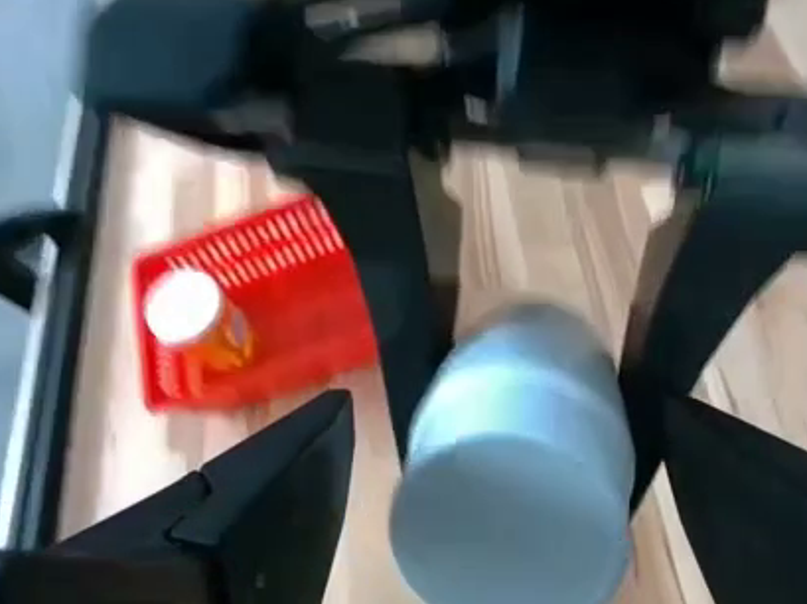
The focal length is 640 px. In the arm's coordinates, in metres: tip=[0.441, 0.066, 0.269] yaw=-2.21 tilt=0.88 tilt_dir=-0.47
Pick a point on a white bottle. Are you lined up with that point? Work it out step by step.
White bottle: pixel (510, 539)
Spot straight below the gripper: (519, 428)
Gap right in the image ≈ 0.000 m
Gap up in the image ≈ -0.022 m
Image right, in the arm's axes = (cos(yaw), sin(yaw)) = (cos(-2.21), sin(-2.21)) = (-0.597, -0.803)
Image up, in the arm's axes = (-sin(yaw), cos(yaw)) = (0.803, -0.597)
Move = gap right · image right + gap up · image up = 0.000 · (-0.597, -0.803) + (-0.022) · (0.803, -0.597) = (-0.018, 0.013) m
Goal = tip + move = (0.441, 0.066) + (-0.018, 0.013) = (0.423, 0.079) m
Length of the move = √((-0.018)² + 0.013²) = 0.022 m
Lined up (within 0.02 m)? 0.022 ≥ 0.02, so no
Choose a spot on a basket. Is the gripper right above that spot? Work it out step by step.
Basket: pixel (279, 261)
Spot straight below the gripper: (519, 428)
Gap right in the image ≈ -0.184 m
Gap up in the image ≈ 0.213 m
Image right, in the arm's axes = (cos(yaw), sin(yaw)) = (cos(-2.21), sin(-2.21)) = (-0.597, -0.803)
Image up, in the arm's axes = (-sin(yaw), cos(yaw)) = (0.803, -0.597)
Move = gap right · image right + gap up · image up = -0.184 · (-0.597, -0.803) + 0.213 · (0.803, -0.597) = (0.281, 0.021) m
Goal = tip + move = (0.441, 0.066) + (0.281, 0.021) = (0.722, 0.087) m
Length of the move = √(0.281² + 0.021²) = 0.282 m
Lined up (within 0.02 m)? 0.282 ≥ 0.02, so no
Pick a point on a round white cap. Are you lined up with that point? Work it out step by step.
Round white cap: pixel (186, 299)
Spot straight below the gripper: (519, 428)
Gap right in the image ≈ -0.211 m
Gap up in the image ≈ 0.156 m
Image right, in the arm's axes = (cos(yaw), sin(yaw)) = (cos(-2.21), sin(-2.21)) = (-0.597, -0.803)
Image up, in the arm's axes = (-sin(yaw), cos(yaw)) = (0.803, -0.597)
Move = gap right · image right + gap up · image up = -0.211 · (-0.597, -0.803) + 0.156 · (0.803, -0.597) = (0.251, 0.076) m
Goal = tip + move = (0.441, 0.066) + (0.251, 0.076) = (0.692, 0.142) m
Length of the move = √(0.251² + 0.076²) = 0.262 m
Lined up (within 0.02 m)? 0.262 ≥ 0.02, so no
